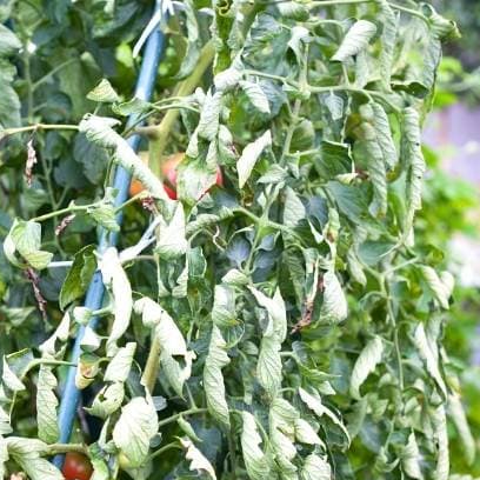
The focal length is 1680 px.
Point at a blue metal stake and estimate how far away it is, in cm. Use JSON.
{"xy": [108, 241], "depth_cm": 146.0}
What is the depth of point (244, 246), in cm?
144.5
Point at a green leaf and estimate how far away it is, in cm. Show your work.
Location: (217, 378)
Edge pixels: (214, 326), (221, 426)
Size in the image = √((221 − 214)² + (426 − 326)²) = 100 px
Actual size ≈ 8.0 cm
Depth = focal length × actual size ÷ size in the image = 1680 × 8.0 ÷ 100 = 134.4 cm
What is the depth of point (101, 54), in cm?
163.8
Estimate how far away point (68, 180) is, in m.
1.61
